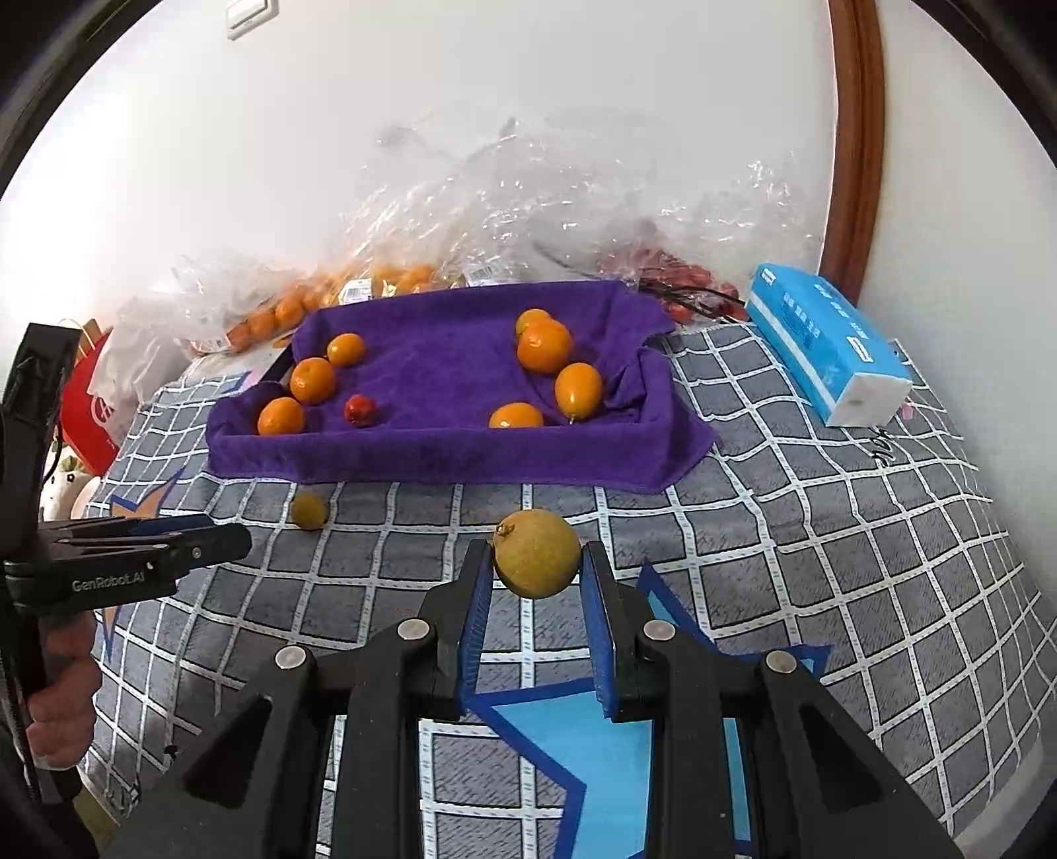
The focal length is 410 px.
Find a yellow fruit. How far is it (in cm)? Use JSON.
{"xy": [537, 547], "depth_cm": 10.5}
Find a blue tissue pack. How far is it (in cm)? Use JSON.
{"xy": [849, 371], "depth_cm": 21.0}
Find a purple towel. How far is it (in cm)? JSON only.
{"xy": [438, 368], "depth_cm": 33.1}
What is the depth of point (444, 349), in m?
0.350
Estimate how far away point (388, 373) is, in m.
0.333
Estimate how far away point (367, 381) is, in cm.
32.6
